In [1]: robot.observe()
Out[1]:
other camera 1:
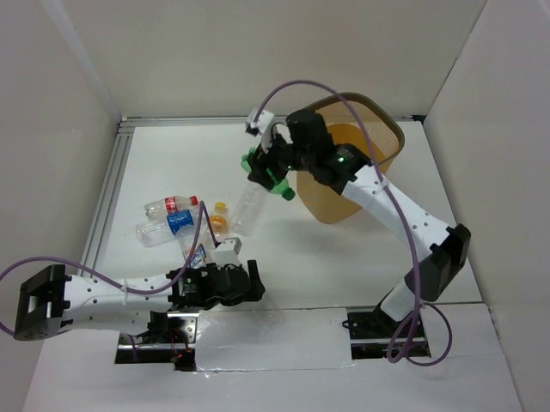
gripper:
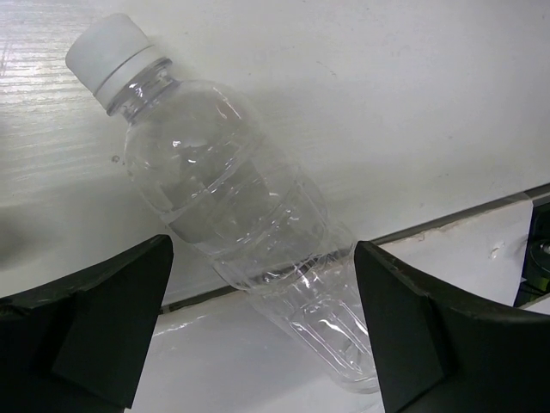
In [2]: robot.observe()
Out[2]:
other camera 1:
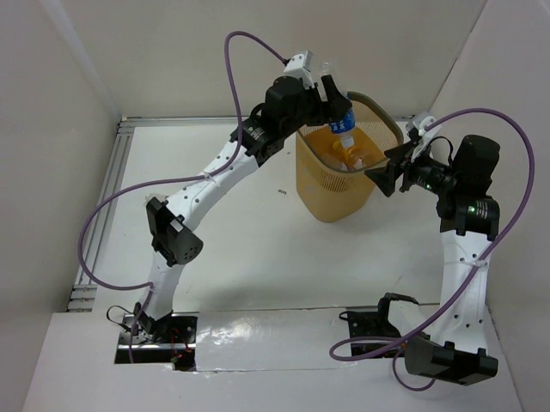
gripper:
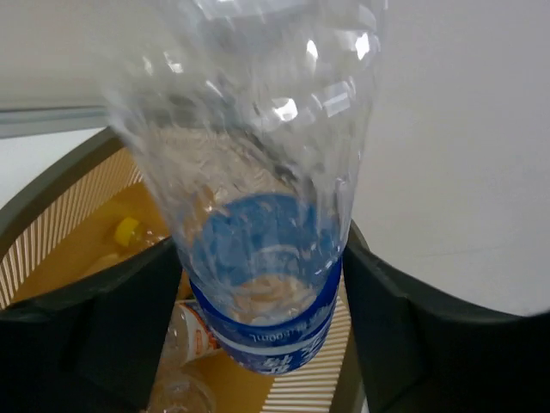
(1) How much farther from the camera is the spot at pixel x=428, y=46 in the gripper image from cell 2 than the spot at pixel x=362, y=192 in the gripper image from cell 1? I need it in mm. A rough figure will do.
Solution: 259 mm
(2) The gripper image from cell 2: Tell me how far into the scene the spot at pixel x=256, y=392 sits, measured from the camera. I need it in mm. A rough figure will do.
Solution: 323 mm
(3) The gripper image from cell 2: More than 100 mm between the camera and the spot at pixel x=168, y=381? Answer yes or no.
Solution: yes
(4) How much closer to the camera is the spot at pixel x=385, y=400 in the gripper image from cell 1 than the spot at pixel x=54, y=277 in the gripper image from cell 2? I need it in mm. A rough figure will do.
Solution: 160 mm
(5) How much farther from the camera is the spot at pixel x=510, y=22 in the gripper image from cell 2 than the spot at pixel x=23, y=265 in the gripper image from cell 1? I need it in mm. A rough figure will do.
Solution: 260 mm
